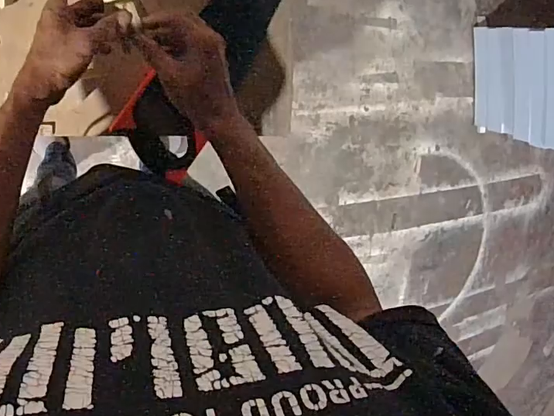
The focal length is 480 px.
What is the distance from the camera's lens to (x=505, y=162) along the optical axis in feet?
6.842

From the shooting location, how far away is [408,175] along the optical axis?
5.889 feet

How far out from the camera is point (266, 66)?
24.39 inches

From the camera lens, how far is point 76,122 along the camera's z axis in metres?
0.545

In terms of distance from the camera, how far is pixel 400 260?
1.895 m
